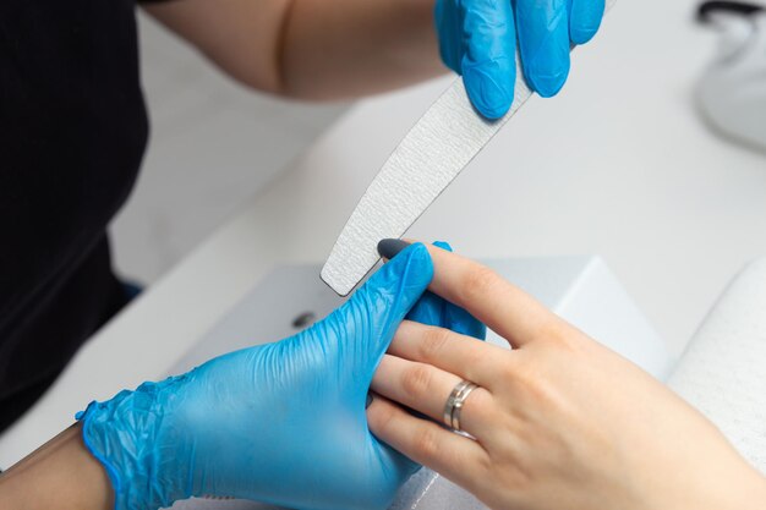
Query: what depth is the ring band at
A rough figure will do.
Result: It's 46 centimeters away.
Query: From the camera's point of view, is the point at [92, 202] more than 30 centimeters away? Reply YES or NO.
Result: YES
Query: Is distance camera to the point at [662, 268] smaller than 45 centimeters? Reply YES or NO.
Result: NO
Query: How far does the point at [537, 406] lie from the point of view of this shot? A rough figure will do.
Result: Estimated at 45 centimeters.
